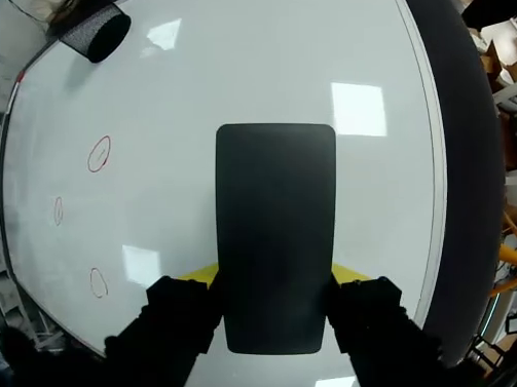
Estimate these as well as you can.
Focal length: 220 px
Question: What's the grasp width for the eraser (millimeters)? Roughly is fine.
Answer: 49

